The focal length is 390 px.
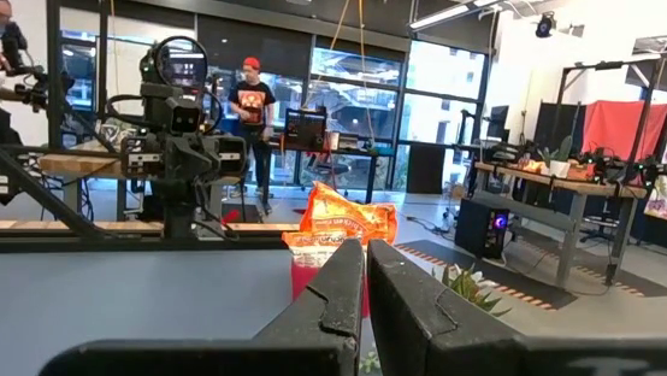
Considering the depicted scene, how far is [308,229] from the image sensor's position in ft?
1.793

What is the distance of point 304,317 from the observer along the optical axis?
2.55 inches

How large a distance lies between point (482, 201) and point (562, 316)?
1.097 metres

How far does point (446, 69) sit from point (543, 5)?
1.030 meters

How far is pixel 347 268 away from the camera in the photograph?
0.085 meters

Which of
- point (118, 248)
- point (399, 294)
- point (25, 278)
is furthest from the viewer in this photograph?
point (118, 248)

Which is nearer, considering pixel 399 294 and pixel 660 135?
pixel 399 294

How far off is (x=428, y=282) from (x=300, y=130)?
322.5cm

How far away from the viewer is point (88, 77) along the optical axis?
298.8 centimetres

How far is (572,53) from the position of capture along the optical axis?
358.7cm

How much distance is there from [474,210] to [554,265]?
884 mm

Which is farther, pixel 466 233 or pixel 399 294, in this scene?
pixel 466 233

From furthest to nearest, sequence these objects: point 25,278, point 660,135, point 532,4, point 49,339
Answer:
1. point 532,4
2. point 660,135
3. point 25,278
4. point 49,339

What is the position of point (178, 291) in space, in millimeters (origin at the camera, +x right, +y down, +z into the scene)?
(-203, 135, 515)

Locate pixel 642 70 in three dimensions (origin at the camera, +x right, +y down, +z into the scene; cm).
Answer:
(237.0, -90.0, 299.6)

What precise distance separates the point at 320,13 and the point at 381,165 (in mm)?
1538

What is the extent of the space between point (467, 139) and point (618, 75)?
1.345 meters

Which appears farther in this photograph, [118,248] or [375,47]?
[375,47]

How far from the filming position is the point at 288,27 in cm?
348.5

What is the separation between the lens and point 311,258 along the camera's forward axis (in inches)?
21.25

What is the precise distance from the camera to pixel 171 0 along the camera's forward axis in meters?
3.165

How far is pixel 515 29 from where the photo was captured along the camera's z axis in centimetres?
379.9

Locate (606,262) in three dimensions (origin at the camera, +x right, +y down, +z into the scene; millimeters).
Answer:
(2391, 650, 3410)
